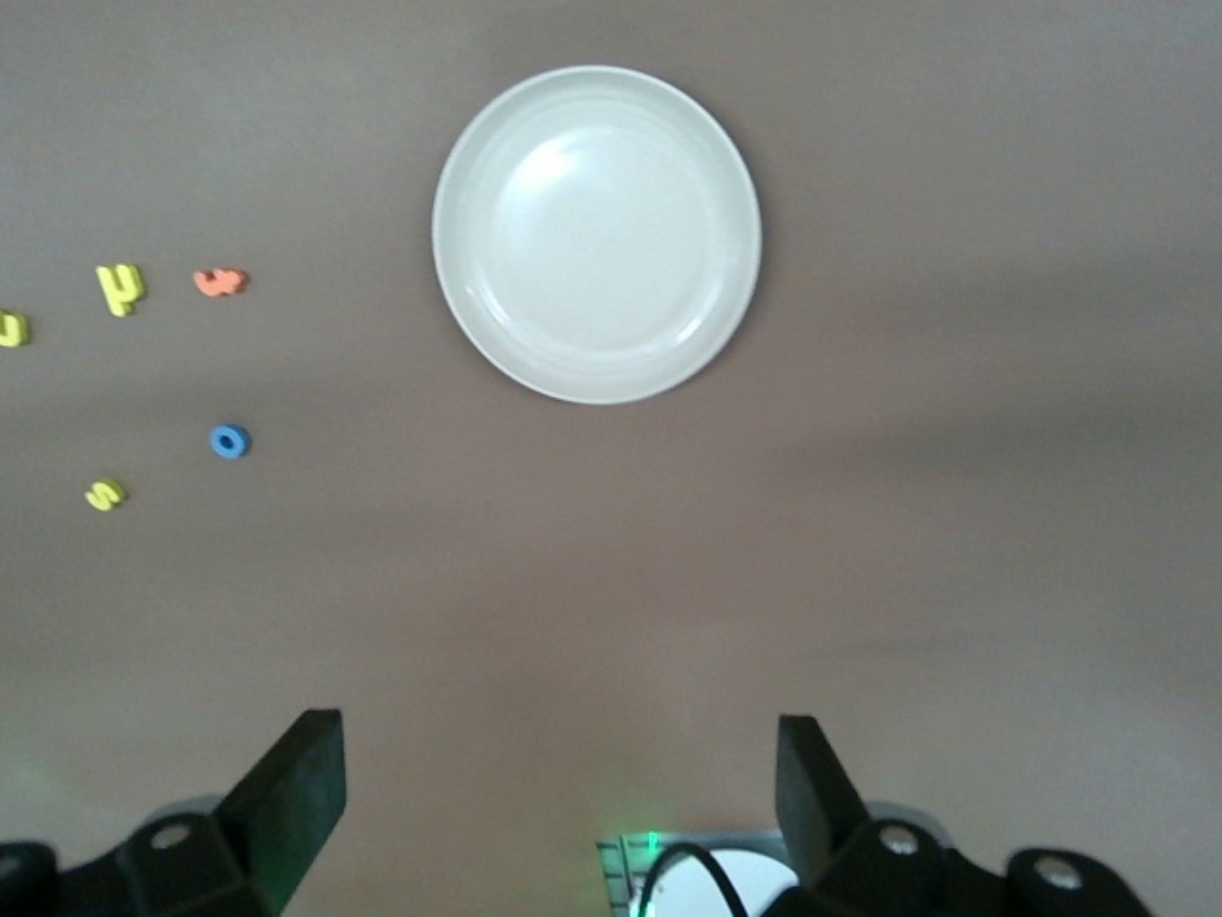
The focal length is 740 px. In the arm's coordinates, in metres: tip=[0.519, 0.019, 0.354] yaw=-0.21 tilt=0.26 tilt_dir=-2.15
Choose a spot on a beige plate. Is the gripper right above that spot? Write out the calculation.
Beige plate: at (598, 234)
Going straight down, the gripper lands at: (643, 368)
Offset right in the image ≈ -0.029 m
Offset up in the image ≈ 0.085 m
Image right, in the arm's axes = (cos(yaw), sin(yaw)) = (cos(-0.21), sin(-0.21)) = (0.978, -0.208)
Image up, in the arm's axes = (-sin(yaw), cos(yaw)) = (0.208, 0.978)
Move = offset right × image right + offset up × image up = -0.029 × (0.978, -0.208) + 0.085 × (0.208, 0.978) = (-0.011, 0.089) m
Goal = tip + move = (0.519, 0.019) + (-0.011, 0.089) = (0.508, 0.108) m
Length of the move = √((-0.011)² + 0.089²) = 0.090 m
Lined up (within 0.02 m)? 0.090 ≥ 0.02, so no
